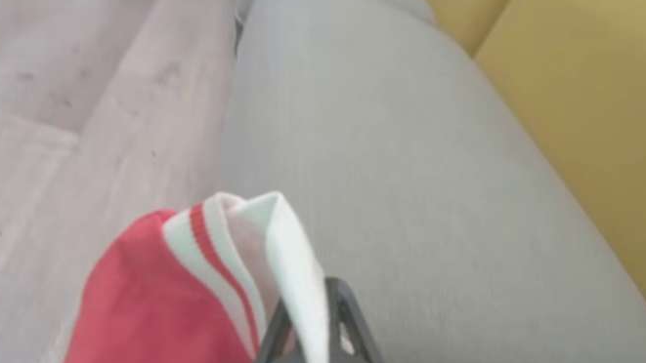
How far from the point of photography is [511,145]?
83.0 cm

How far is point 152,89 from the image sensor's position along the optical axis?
119.2 cm

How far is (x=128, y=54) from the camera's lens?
1.27m

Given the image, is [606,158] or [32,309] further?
[606,158]

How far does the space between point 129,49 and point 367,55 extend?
741 millimetres

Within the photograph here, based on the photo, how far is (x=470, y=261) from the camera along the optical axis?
0.49 meters

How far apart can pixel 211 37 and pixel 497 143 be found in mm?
1066

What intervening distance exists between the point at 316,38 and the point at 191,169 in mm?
376

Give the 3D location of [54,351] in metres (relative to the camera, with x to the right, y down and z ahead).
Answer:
(-0.349, 0.219, 0.584)

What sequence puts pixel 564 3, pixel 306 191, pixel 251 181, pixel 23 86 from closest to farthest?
1. pixel 306 191
2. pixel 251 181
3. pixel 23 86
4. pixel 564 3

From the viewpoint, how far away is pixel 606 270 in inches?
25.28

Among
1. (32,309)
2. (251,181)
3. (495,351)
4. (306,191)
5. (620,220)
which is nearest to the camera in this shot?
(495,351)

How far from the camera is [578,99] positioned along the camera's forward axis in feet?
3.21

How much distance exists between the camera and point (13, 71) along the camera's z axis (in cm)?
101.5

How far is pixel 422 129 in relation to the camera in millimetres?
695

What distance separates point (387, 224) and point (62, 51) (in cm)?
101.0

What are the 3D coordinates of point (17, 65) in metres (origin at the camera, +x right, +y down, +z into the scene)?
(-0.648, -0.245, 1.036)

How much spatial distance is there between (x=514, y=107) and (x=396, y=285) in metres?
0.85

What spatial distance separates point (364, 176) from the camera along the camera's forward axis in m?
0.54

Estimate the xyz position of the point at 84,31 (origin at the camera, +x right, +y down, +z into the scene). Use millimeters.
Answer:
(-609, -381, 1271)

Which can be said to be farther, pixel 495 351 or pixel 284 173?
pixel 284 173

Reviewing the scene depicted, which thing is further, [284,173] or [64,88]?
[64,88]

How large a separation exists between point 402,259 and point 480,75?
81.3cm
